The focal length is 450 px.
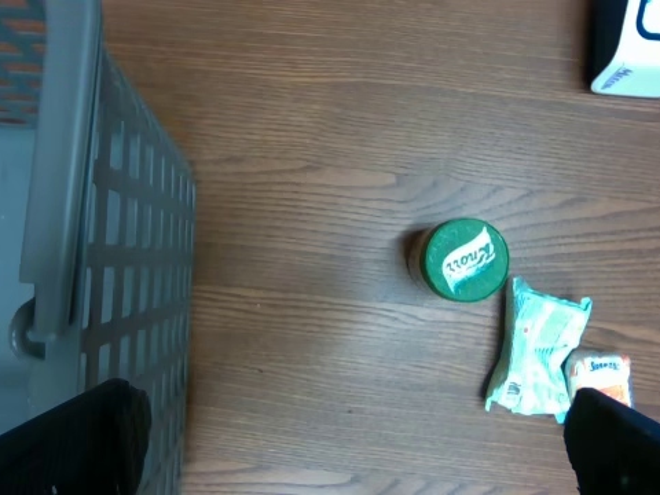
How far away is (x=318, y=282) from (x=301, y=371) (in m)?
0.085

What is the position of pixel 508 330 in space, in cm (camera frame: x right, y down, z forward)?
(16.2, 7.6, 39.7)

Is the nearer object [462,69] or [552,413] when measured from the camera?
[552,413]

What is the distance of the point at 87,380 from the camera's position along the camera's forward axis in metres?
0.182

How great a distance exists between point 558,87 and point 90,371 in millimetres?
452

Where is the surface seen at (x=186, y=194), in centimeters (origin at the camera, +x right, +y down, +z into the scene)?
(-11.4, -4.2, 36.3)

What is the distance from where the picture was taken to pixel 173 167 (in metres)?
0.318

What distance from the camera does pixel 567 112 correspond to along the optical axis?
42.4 cm

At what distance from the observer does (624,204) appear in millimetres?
419

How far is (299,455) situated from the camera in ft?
1.366

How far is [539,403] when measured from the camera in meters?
0.389

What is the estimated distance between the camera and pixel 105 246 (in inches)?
7.94

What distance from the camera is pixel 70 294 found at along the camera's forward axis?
0.163m

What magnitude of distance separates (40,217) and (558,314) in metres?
0.381

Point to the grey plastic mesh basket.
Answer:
(117, 235)

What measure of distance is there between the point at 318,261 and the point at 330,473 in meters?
0.198
